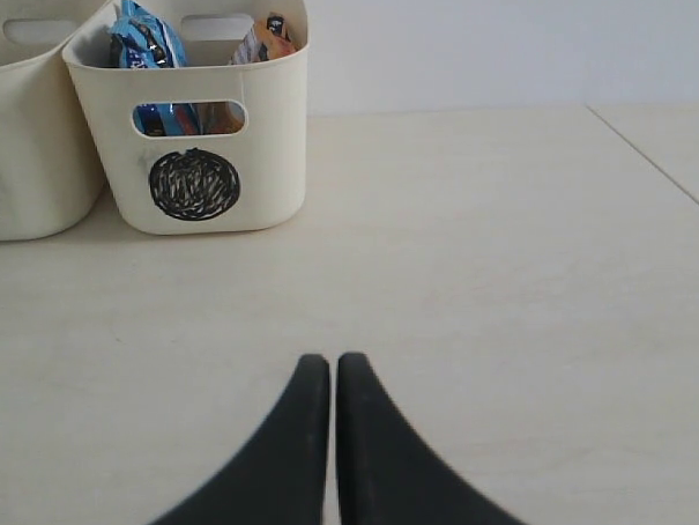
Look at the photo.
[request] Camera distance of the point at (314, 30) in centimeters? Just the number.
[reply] 60.8
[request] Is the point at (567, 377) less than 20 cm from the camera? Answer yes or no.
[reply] no
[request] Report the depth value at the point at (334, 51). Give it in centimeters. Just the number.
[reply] 62.4
